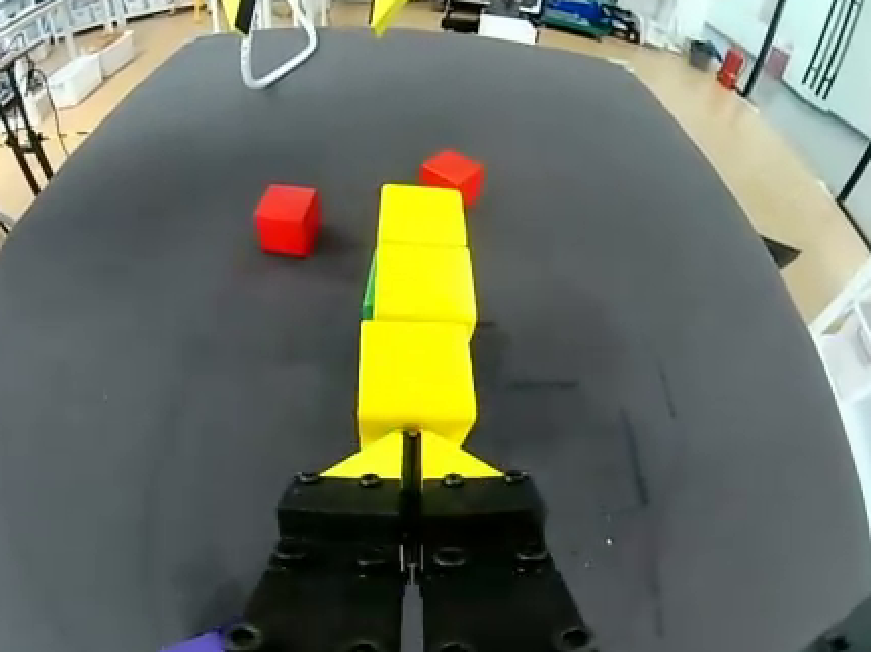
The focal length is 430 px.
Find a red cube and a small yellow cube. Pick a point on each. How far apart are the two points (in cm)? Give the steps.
Red cube: at (286, 217), depth ≈ 22.9 cm
Small yellow cube: at (422, 282), depth ≈ 12.7 cm
Offset across the image ≈ 8.5 cm
Depth offset = 22.9 - 12.7 = 10.2 cm
Distance = √(offset across the image² + depth offset²) = √(8.5² + 10.2²) = 13.3 cm
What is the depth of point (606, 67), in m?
0.52
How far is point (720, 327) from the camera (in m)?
0.24
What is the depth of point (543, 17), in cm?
287.3
